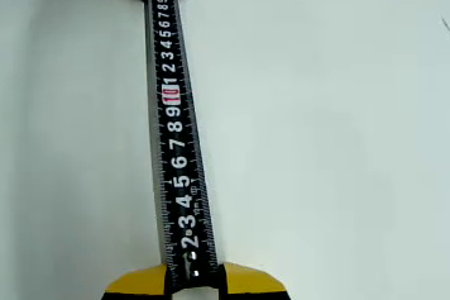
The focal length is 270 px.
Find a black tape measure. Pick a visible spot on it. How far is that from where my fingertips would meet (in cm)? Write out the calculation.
Where the fingertips would meet: pixel (207, 263), depth: about 12.5 cm
Black tape measure: pixel (182, 195), depth: about 12.7 cm
Forward = object depth - fingertip depth = 12.7 - 12.5 = 0.2 cm
Right of the fingertips: about -1.2 cm
Down from the fingertips: about -3.5 cm
Distance = sqrt(forward^2 + right^2 + down^2) = sqrt(0.2^2 + (-1.2)^2 + (-3.5)^2) = 3.7 cm
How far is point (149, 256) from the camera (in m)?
0.13
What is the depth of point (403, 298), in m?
0.11
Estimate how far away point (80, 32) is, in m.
0.18
